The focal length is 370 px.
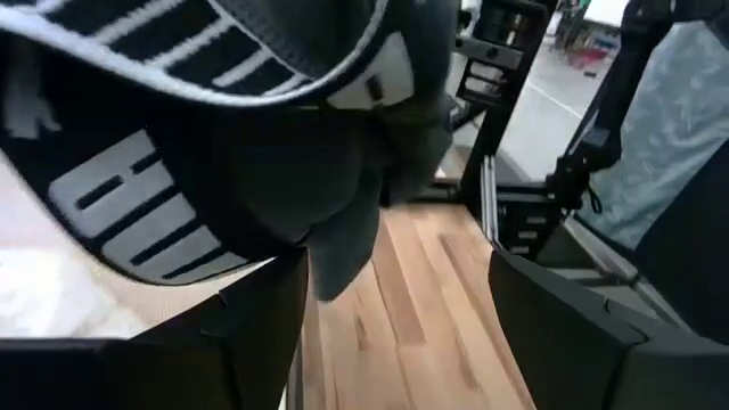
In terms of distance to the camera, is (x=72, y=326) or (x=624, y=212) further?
(x=624, y=212)

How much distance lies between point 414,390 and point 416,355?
4.5 centimetres

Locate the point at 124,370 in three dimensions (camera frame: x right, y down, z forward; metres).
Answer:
(-0.024, 0.016, 0.036)

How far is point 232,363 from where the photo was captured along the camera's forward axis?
0.060 m

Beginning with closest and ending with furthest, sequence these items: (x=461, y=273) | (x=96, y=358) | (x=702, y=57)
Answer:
(x=96, y=358) → (x=461, y=273) → (x=702, y=57)

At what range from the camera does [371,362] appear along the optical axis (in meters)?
0.428

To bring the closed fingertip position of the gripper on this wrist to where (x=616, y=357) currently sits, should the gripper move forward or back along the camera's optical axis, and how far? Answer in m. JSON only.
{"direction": "back", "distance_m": 0.050}

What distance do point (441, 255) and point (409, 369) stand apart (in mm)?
225

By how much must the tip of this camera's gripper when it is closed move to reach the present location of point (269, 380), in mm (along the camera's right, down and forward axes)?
(-31, 17, -33)

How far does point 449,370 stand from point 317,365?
0.515 ft

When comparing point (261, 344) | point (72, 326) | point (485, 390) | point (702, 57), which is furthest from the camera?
point (702, 57)

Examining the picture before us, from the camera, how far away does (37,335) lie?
252 mm

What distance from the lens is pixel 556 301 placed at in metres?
0.075

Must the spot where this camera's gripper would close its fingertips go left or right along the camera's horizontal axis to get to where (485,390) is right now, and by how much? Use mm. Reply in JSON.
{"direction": "right", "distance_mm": 128}

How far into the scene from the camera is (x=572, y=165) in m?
0.778

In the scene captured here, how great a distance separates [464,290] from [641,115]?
2088mm

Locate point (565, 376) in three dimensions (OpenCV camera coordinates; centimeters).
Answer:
(4.0, 3.4, 7.3)

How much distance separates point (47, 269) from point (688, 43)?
2.513m

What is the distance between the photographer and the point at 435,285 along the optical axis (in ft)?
1.818

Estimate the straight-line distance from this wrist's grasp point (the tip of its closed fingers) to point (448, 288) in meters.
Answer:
0.467

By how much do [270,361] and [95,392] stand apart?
4.5 centimetres

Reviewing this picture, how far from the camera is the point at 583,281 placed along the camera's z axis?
2.084m

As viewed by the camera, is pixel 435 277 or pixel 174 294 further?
pixel 435 277

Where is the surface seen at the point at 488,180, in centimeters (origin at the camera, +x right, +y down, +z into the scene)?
(23.1, -5.2, 70.3)

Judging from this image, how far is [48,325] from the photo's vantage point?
10.16 inches

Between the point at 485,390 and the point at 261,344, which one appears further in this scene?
the point at 485,390

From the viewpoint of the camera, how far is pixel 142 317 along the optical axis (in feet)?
1.122
